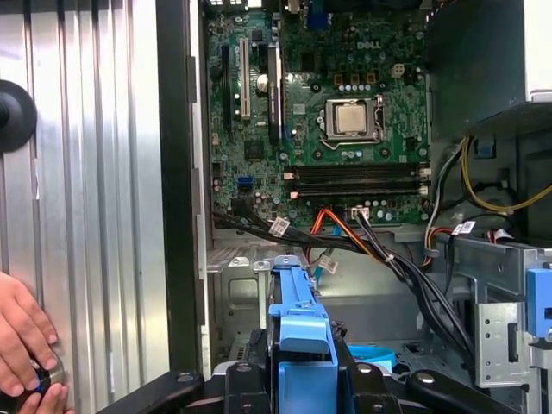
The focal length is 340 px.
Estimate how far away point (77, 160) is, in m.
0.398
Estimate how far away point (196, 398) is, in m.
0.103
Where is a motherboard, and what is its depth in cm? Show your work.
Position in the image: (319, 103)
Endpoints: (210, 119), (427, 115)
Span in the image = √((427 - 210)² + (119 - 115)²) = 217 px
Real span ≈ 24.4 cm
Depth = focal length × real span / span in the image = 340 × 24.4 / 217 = 38.2 cm
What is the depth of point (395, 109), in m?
0.382
